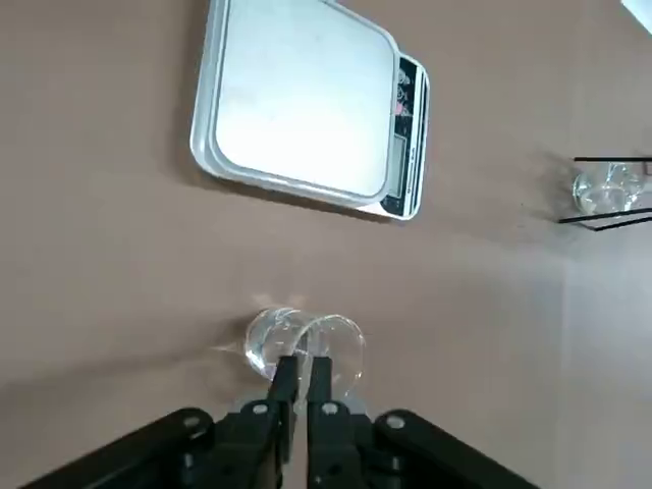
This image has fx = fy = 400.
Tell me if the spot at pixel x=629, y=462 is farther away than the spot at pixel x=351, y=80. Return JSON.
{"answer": true}
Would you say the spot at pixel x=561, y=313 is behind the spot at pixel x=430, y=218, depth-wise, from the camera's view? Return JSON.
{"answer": true}
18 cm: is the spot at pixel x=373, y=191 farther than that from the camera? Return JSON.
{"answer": true}
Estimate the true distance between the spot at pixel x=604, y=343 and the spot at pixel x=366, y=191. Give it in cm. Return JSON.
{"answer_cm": 53.3}
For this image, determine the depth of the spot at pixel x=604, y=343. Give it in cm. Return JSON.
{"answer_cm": 60.3}
